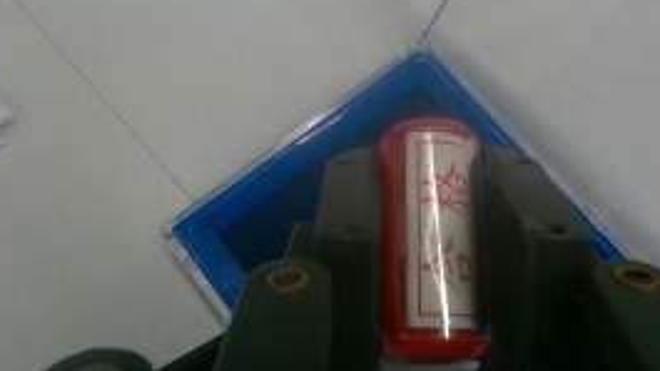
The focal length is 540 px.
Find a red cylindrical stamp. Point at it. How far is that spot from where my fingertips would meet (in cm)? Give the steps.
Where the fingertips would meet: pixel (422, 195), depth ≈ 11.2 cm
Red cylindrical stamp: pixel (429, 148), depth ≈ 9.2 cm
Forward = object depth - fingertip depth = 9.2 - 11.2 = -2.0 cm
Right of the fingertips ≈ 0.0 cm
Down from the fingertips ≈ -0.9 cm
Total distance = √(forward² + right² + down²) = √((-2.0)² + 0.0² + (-0.9)²) = 2.2 cm
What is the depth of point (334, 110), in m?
0.143
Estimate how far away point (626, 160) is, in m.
0.163
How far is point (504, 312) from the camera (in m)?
0.081
